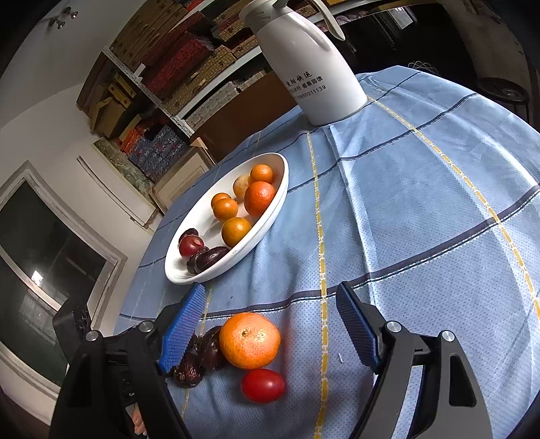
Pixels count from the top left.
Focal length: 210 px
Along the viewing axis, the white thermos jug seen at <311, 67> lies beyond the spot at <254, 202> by 45 millimeters.
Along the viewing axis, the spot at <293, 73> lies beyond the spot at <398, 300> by 197 millimeters.
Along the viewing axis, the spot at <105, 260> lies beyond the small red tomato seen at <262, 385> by 1021 millimeters.
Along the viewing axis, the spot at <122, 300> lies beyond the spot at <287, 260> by 831 millimeters.
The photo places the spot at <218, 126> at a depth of 1179 millimeters.
